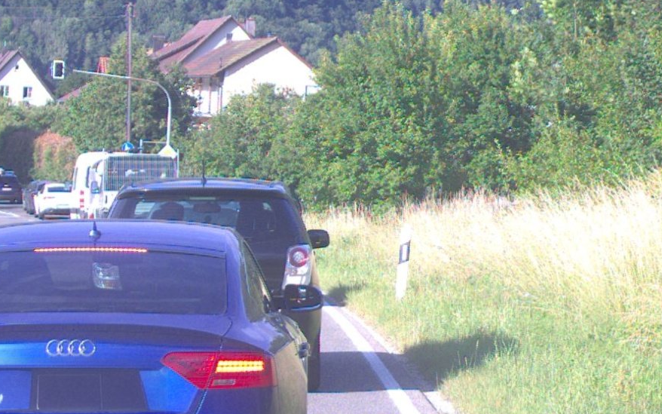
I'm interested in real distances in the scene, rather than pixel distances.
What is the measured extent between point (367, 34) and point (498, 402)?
5789 cm

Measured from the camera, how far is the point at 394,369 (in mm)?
21910

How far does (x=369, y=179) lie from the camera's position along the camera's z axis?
72.0 m

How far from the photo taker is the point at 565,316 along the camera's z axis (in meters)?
25.9

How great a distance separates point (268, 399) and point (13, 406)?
1009 millimetres

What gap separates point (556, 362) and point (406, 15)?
178 ft

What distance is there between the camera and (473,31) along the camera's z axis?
73.8 metres

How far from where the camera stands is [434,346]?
24.0m

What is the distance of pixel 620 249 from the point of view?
25.1 m

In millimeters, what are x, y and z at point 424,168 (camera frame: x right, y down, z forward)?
(2607, -1065, 71858)

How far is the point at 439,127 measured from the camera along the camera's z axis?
237 feet

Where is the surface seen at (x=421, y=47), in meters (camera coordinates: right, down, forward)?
(2.56, -4.47, 72.82)

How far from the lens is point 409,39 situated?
2862 inches

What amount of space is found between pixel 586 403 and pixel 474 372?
15.2ft

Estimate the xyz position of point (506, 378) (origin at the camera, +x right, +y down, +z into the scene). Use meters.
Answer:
(1.34, 1.29, 19.64)

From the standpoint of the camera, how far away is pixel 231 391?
994 cm
